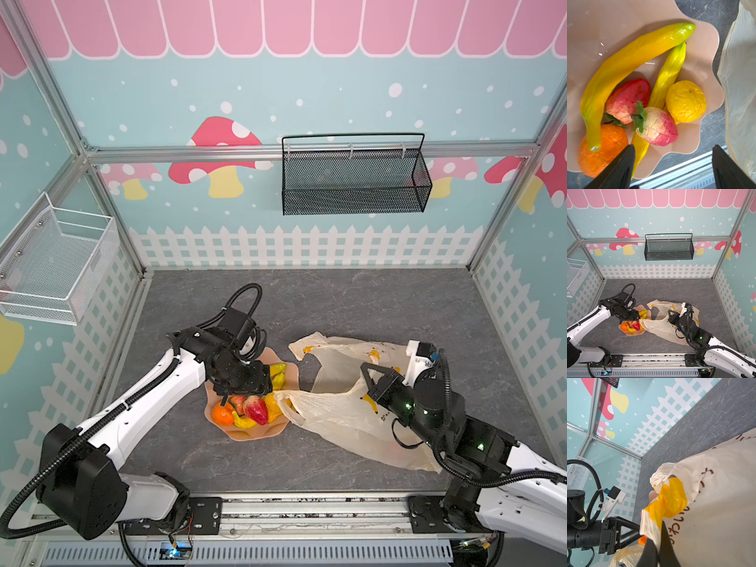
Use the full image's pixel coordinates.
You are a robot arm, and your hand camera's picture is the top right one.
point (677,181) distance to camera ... 30 centimeters.
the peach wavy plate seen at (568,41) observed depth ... 13 centimeters.
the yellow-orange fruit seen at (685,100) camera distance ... 14 centimeters.
